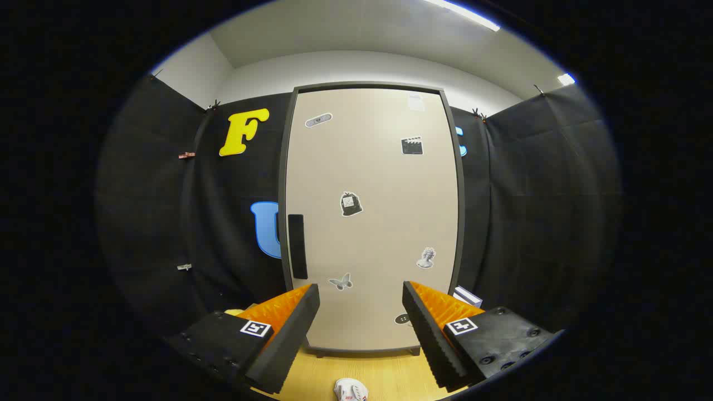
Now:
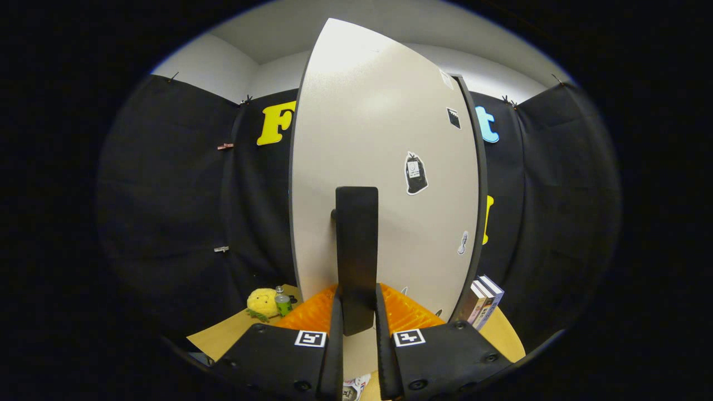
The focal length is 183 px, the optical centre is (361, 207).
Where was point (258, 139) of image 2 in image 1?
[221, 149]
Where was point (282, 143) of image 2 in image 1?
[245, 155]
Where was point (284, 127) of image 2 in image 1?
[248, 137]
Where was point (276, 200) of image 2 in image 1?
[236, 211]
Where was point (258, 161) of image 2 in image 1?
[219, 173]
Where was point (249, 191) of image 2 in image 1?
[211, 201]
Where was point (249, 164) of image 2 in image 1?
[211, 176]
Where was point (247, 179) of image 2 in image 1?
[208, 189]
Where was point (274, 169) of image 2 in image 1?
[236, 182]
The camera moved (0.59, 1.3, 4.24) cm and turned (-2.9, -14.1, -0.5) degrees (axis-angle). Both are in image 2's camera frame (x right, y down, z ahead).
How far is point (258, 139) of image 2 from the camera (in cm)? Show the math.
In image 1: (221, 149)
Lens distortion: too large to triangulate
Estimated depth ≈ 82.2 cm
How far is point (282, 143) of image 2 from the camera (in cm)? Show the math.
In image 1: (245, 155)
Lens distortion: too large to triangulate
Estimated depth ≈ 80.6 cm
